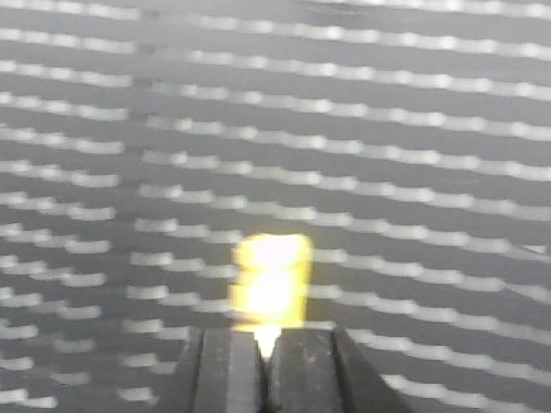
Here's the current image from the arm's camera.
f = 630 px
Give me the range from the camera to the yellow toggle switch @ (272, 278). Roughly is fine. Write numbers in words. Twenty-seven centimetres
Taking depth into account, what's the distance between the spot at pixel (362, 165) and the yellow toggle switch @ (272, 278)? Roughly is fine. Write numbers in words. Six centimetres
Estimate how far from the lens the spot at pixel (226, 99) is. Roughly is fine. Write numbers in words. Thirty centimetres
